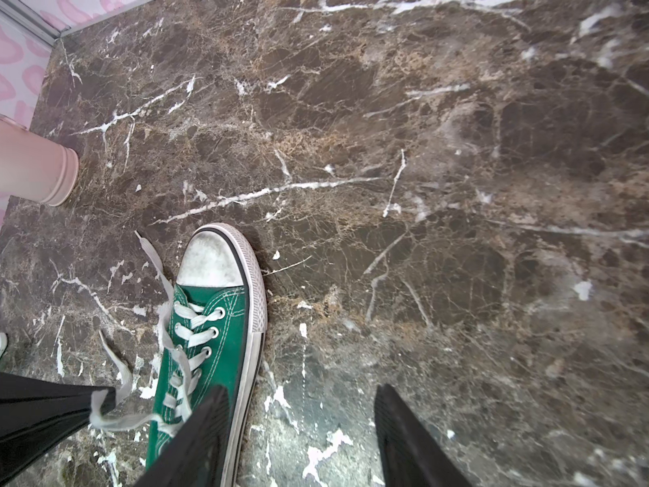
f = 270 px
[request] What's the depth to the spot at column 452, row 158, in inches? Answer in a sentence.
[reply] The distance from the camera to the spot at column 452, row 158 is 8.7 in.
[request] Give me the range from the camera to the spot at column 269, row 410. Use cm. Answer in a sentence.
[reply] Relative to the camera, the spot at column 269, row 410 sits at a depth of 23.2 cm.
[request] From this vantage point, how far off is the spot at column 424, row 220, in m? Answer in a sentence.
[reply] Measured from the camera, the spot at column 424, row 220 is 0.219 m away.
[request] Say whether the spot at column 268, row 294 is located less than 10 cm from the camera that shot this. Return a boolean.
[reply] false
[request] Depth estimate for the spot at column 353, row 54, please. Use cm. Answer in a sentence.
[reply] Relative to the camera, the spot at column 353, row 54 sits at a depth of 26.6 cm.
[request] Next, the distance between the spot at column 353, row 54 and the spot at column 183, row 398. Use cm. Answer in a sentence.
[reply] The actual distance between the spot at column 353, row 54 and the spot at column 183, row 398 is close to 32.0 cm.
